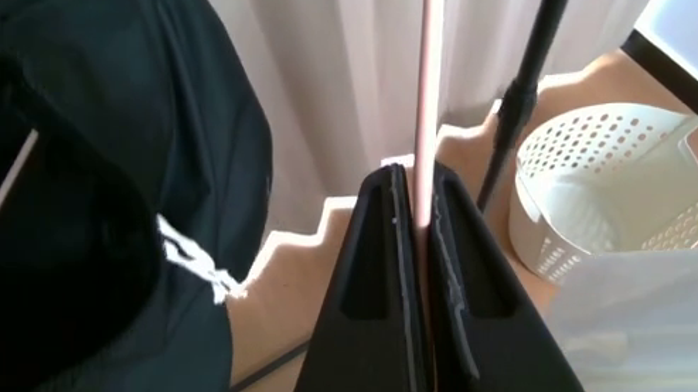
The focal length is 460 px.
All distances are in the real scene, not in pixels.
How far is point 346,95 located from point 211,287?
1.911 ft

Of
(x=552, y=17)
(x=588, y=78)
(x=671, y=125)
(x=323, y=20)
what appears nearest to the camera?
(x=552, y=17)

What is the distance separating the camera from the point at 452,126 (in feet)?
4.036

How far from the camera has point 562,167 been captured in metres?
1.164

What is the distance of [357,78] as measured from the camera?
2.890 feet

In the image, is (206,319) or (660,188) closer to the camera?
(206,319)

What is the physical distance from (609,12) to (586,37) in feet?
0.266

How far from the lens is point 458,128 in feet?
4.082

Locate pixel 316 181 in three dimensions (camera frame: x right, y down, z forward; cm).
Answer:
(-7.6, -3.3, 111.3)

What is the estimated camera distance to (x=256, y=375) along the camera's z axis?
110.8cm

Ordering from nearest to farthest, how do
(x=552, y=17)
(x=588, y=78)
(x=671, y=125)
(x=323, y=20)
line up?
(x=552, y=17)
(x=323, y=20)
(x=671, y=125)
(x=588, y=78)

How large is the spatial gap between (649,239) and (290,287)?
2.861 feet

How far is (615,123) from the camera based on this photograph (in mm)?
1031

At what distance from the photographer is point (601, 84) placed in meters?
1.355

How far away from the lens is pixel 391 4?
2.506ft

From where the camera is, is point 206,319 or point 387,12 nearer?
point 206,319

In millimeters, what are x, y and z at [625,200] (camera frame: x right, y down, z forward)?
(696, 11, 1120)

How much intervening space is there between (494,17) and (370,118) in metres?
0.328

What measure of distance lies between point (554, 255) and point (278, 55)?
2.238 feet

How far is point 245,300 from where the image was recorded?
3.943 feet

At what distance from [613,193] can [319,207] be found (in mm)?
763

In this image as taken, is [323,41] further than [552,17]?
Yes

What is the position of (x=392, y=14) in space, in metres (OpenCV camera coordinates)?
(0.076, -0.309, 0.785)
